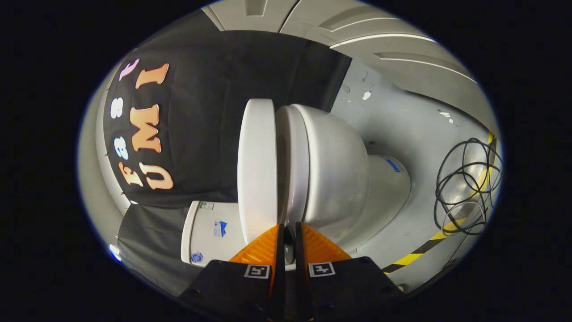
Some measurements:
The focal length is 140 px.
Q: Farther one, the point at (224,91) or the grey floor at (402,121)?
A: point at (224,91)
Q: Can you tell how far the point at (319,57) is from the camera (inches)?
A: 29.8
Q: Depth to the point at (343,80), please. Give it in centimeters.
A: 86.9
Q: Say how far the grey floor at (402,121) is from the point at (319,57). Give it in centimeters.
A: 79.9
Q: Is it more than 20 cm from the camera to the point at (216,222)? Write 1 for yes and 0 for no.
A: 1
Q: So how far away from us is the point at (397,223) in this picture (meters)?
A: 0.348
